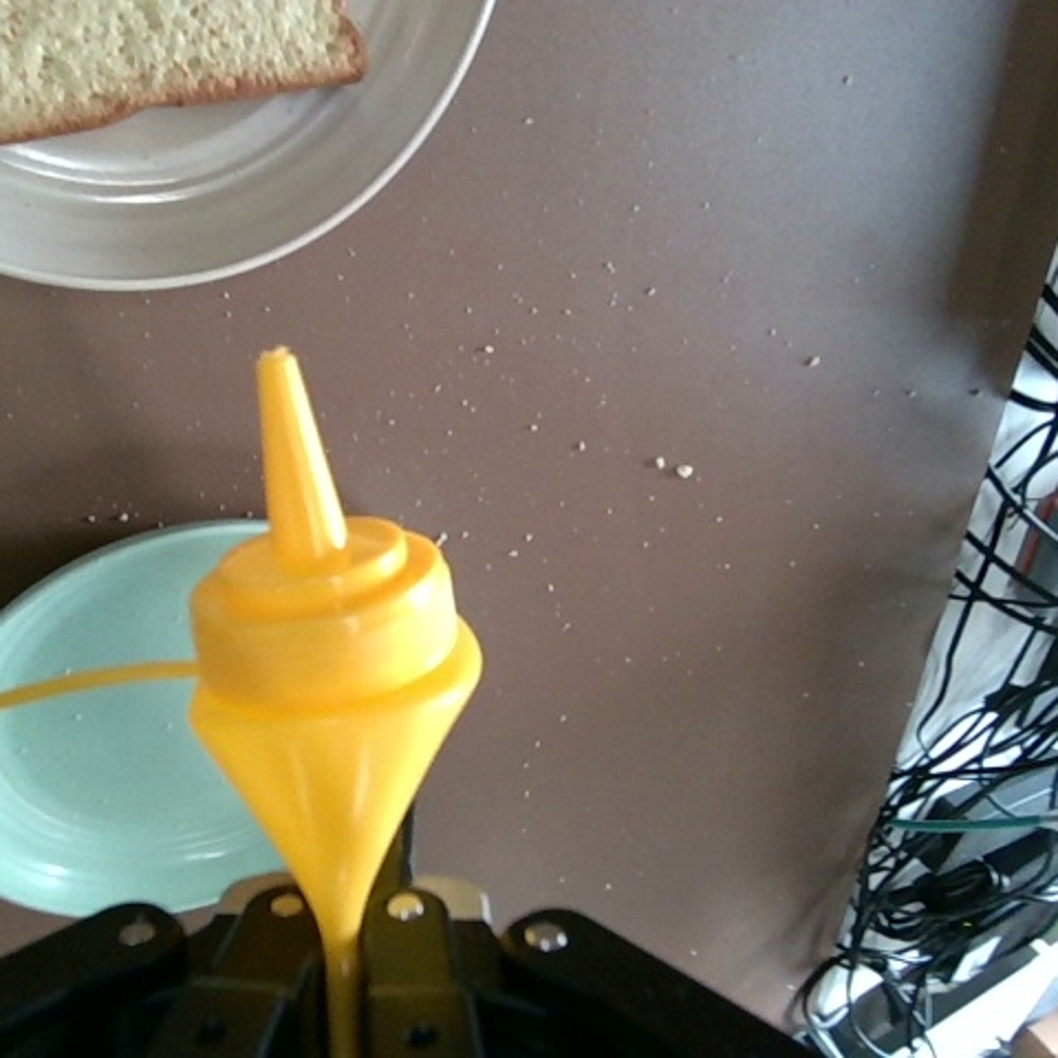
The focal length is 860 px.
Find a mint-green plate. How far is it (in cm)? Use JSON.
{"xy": [78, 803], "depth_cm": 34.3}
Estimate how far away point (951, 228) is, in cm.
38.3
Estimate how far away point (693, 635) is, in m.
0.47
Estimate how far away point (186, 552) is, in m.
0.29
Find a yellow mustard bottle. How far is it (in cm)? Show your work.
Pixel: (338, 651)
Endpoints: (200, 671), (441, 740)
Apparent size = √((441 − 200)² + (740 − 671)²) = 251 px
Real size ≈ 3.6 cm
Distance from the camera = focal length × real size / apparent size = 860 × 3.6 / 251 = 12.3 cm
